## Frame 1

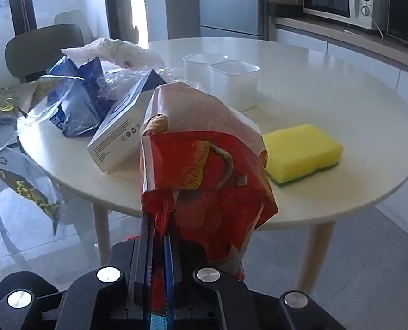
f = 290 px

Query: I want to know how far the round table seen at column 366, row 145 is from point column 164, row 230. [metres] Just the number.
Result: 0.313
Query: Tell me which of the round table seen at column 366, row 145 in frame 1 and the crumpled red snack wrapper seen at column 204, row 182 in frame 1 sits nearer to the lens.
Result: crumpled red snack wrapper
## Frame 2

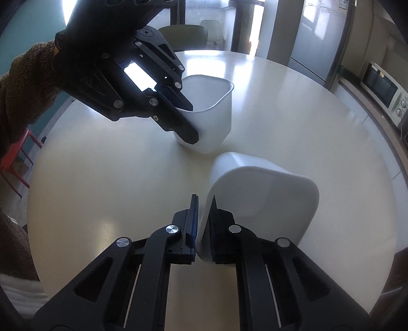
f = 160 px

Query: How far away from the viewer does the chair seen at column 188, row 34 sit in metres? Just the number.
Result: 1.002
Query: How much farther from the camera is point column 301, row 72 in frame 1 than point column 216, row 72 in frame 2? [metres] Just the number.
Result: 0.247
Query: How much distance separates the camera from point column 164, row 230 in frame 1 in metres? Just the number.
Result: 0.096
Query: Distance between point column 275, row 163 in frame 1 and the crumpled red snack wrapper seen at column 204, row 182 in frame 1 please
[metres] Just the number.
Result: 0.165
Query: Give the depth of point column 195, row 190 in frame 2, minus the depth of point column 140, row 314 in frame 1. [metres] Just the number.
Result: 0.082
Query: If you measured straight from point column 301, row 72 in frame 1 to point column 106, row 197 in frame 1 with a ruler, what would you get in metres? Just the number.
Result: 0.479
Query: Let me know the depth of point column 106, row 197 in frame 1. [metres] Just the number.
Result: 0.244
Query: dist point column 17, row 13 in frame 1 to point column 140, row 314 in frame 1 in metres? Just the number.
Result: 2.200
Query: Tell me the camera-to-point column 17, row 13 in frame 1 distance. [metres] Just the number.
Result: 1.482
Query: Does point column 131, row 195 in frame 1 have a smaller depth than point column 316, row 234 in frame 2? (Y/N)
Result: N
